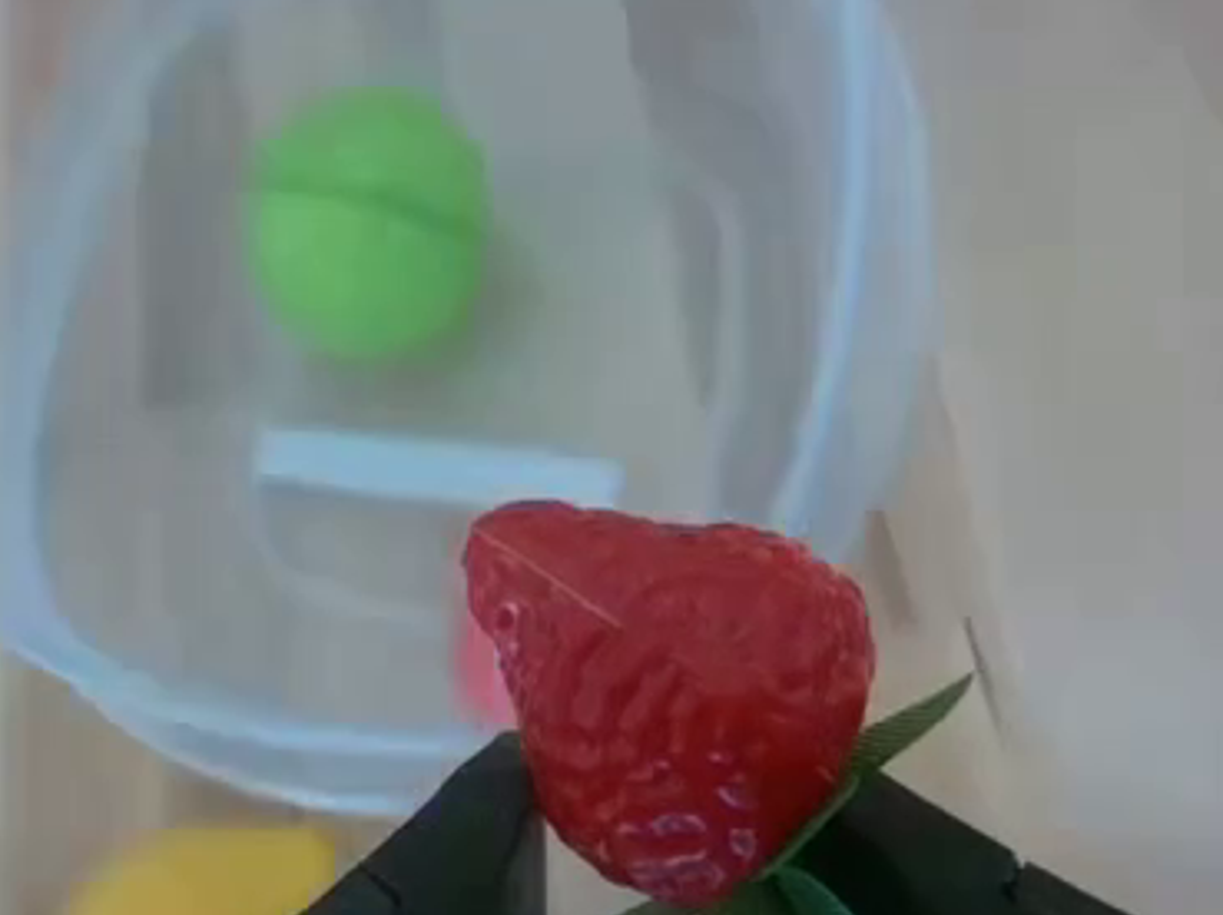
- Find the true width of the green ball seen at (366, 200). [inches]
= 1.7
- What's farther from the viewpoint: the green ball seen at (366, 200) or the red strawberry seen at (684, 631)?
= green ball
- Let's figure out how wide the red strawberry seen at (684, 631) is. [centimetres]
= 2.9
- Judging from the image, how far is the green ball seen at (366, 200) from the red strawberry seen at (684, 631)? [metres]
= 0.136
